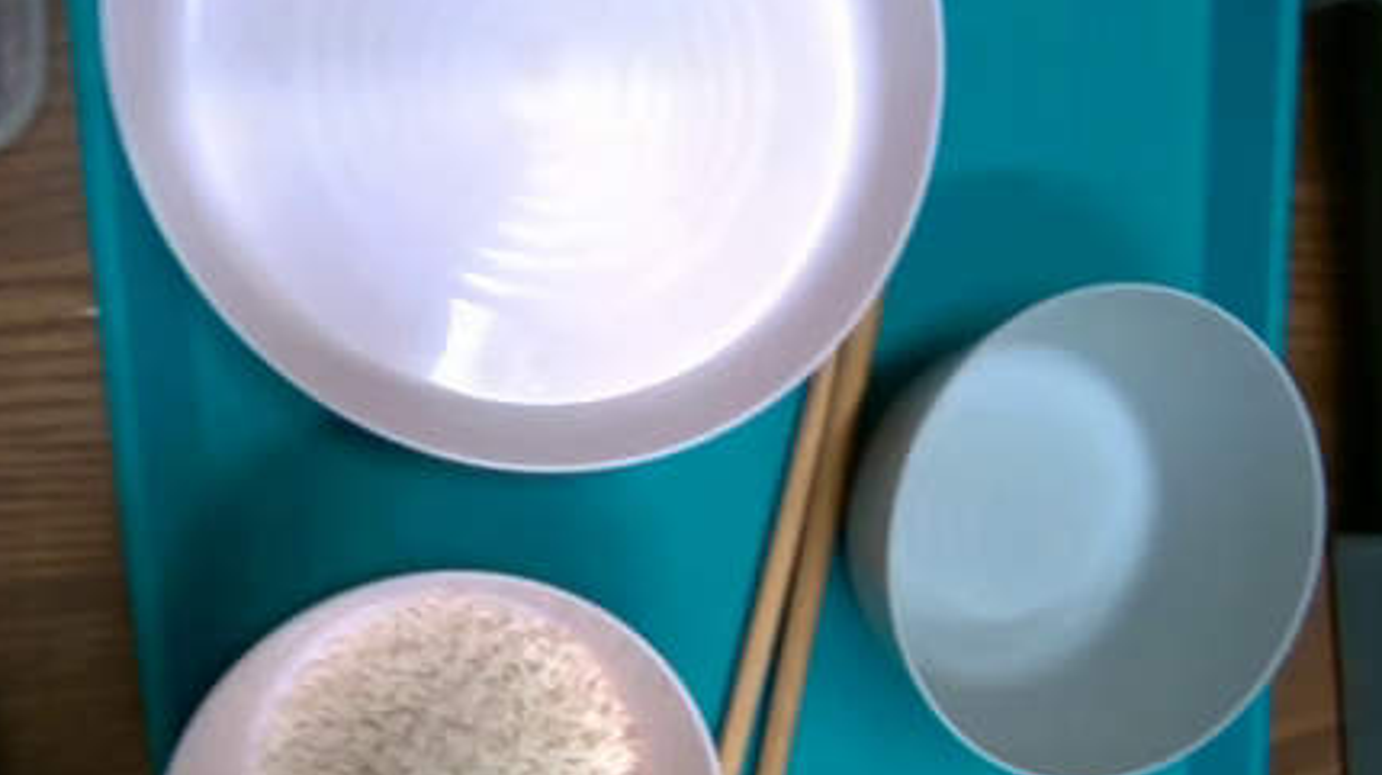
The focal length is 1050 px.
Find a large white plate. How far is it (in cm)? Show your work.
Pixel: (531, 162)
Opposite edges: (149, 204), (917, 204)
Apparent size = 917 - 149 = 768 px
True size: about 17.3 cm
Depth = focal length * true size / apparent size = 1050 * 17.3 / 768 = 23.7 cm
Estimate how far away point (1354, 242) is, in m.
0.304
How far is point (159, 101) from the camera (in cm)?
21.7
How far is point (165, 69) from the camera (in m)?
0.218
